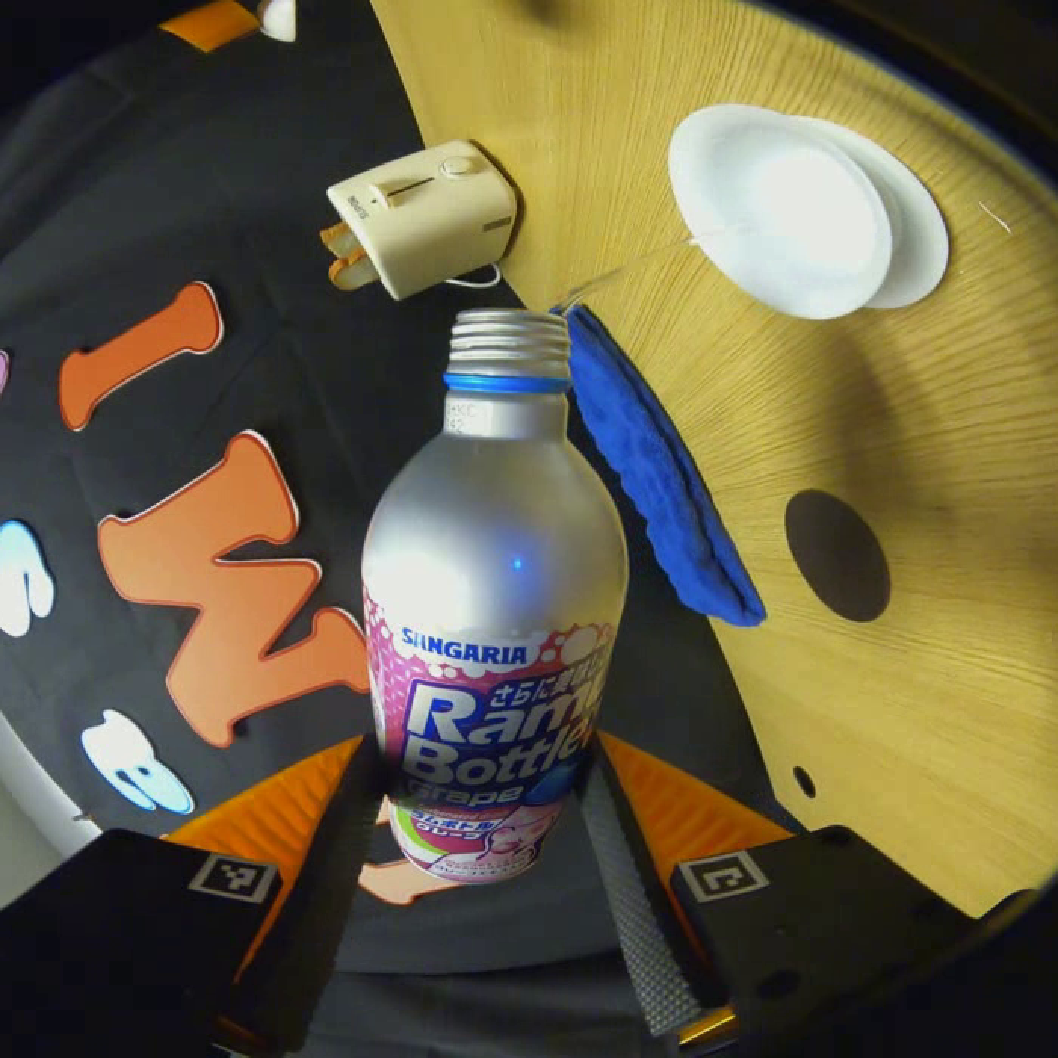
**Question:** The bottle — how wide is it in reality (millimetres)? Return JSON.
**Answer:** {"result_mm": 53}

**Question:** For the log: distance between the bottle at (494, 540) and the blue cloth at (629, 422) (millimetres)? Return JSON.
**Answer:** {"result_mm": 313}

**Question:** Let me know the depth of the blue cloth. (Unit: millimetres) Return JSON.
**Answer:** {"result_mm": 353}

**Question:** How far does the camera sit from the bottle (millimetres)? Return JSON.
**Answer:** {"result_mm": 84}

